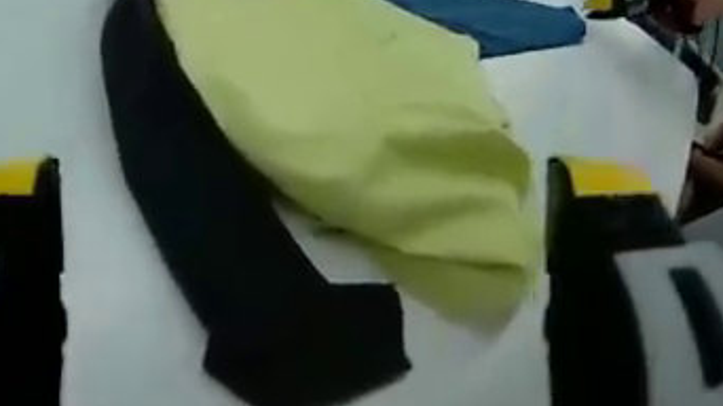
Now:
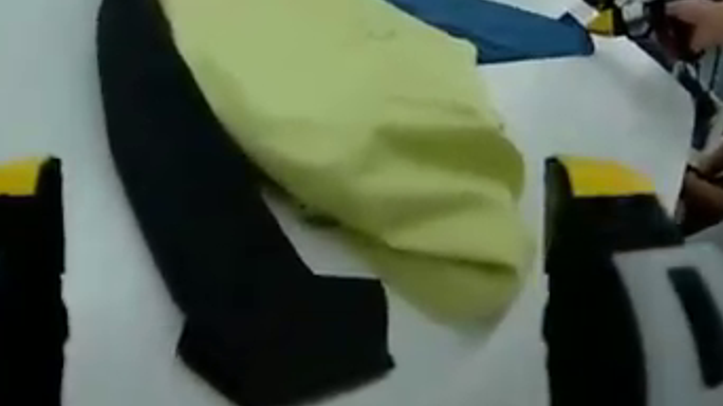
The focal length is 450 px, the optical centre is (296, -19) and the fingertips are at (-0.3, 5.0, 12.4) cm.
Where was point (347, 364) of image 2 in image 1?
[365, 368]
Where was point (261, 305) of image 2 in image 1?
[279, 315]
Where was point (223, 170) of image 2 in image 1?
[233, 184]
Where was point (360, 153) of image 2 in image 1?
[369, 162]
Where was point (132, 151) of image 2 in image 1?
[141, 166]
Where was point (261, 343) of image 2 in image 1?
[281, 352]
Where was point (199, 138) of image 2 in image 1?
[208, 154]
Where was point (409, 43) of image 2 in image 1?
[410, 44]
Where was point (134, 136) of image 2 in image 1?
[141, 151]
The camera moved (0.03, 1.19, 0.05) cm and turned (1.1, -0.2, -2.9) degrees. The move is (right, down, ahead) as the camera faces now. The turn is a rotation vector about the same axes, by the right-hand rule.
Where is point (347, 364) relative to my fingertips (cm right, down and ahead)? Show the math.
Same point in image 1: (365, 368)
Lens distortion: too large to triangulate
Depth by eye ≈ 13.2 cm
Right of the camera ≈ 2.1 cm
Down from the camera ≈ 15.6 cm
From the fingertips = (right, down, depth) − fingertips = (2.1, 15.6, 13.2) − (-0.3, 5.0, 12.4) = (2.4, 10.6, 0.8) cm
Between the fingers? no
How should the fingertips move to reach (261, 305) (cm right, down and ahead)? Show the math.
Same point in image 1: (279, 315)
Lens distortion: too large to triangulate
Depth by eye ≈ 15.1 cm
Right of the camera ≈ -1.5 cm
Down from the camera ≈ 13.5 cm
From the fingertips = (right, down, depth) − fingertips = (-1.5, 13.5, 15.1) − (-0.3, 5.0, 12.4) = (-1.2, 8.5, 2.7) cm
Between the fingers? no
